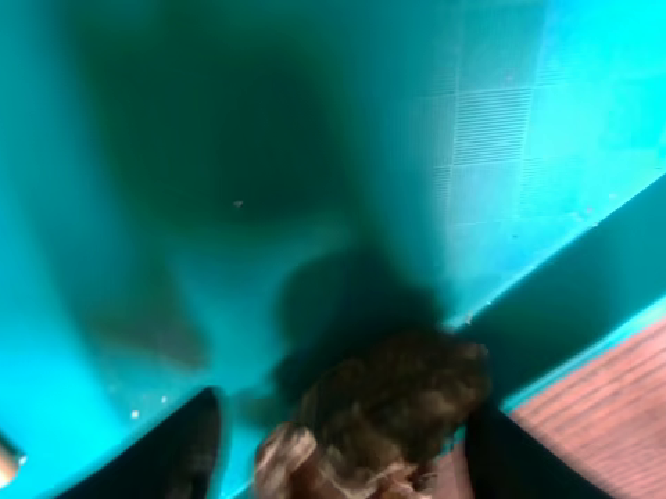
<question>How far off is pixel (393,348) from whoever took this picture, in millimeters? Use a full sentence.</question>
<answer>The camera sees pixel (393,348) at a depth of 97 mm.</answer>
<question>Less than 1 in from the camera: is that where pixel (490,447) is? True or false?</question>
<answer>false</answer>
